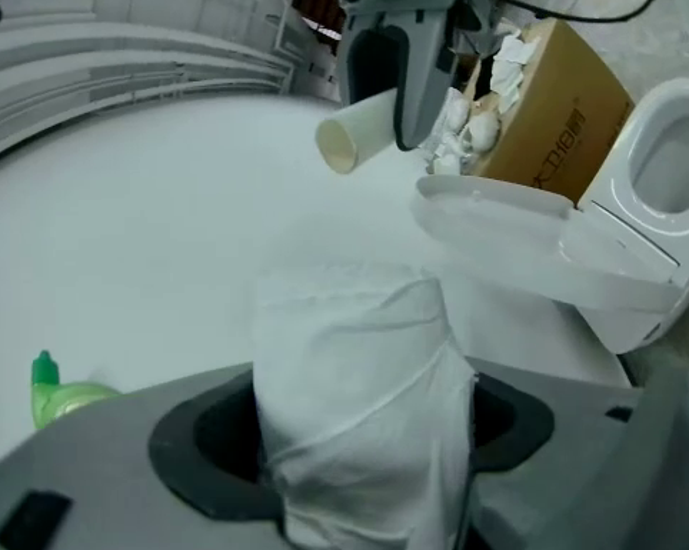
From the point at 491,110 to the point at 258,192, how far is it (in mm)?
853

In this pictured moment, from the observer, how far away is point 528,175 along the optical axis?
20.87 inches

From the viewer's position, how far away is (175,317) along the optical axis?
0.225m

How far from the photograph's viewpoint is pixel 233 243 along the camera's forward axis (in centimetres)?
33.2

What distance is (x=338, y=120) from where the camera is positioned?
0.371ft

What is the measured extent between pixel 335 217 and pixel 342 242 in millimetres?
83

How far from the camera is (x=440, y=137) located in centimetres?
92.4

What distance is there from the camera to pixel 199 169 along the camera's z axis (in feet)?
1.495

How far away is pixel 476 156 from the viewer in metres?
0.662

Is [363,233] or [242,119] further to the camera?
[242,119]

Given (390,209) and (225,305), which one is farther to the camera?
(390,209)

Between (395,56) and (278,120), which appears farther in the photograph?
(278,120)

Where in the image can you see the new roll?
(355, 419)

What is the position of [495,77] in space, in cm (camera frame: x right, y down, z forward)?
(59.1, -76.7, 52.7)

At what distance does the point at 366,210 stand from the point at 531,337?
48.8cm

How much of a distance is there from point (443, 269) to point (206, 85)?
228.1 cm

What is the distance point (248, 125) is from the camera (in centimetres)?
81.9

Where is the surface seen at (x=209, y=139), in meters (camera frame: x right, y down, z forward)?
(-0.487, -0.469, 0.608)
